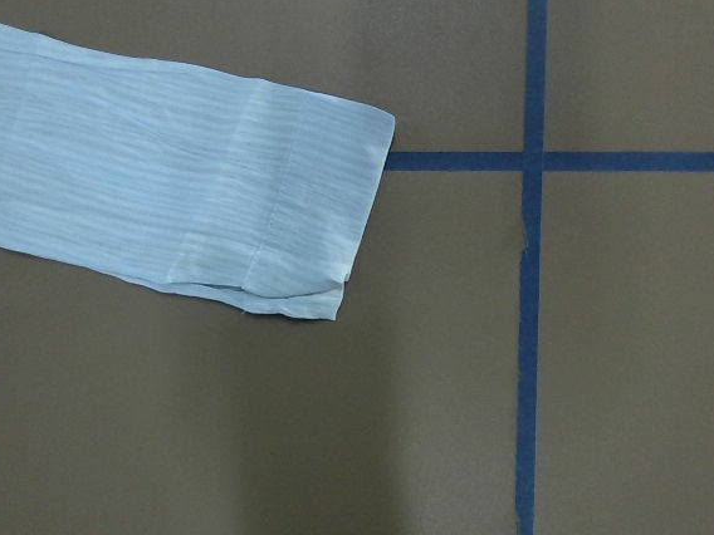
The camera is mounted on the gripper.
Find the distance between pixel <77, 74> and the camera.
324 millimeters
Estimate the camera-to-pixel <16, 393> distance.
332 millimeters
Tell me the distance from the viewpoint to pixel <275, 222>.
311 millimeters
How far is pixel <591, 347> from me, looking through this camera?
298 millimeters
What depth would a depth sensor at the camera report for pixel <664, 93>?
291 millimeters
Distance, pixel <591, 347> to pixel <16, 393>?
316 millimeters
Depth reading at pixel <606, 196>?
296 millimeters
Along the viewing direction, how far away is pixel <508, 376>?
302 millimeters
